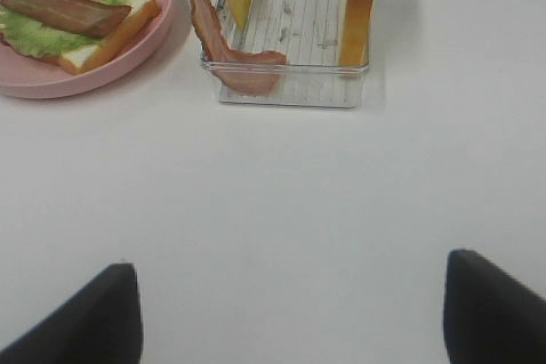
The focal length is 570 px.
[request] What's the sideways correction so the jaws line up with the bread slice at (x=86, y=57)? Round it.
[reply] Left 16 cm.
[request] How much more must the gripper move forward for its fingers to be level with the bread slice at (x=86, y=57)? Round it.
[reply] 39 cm.
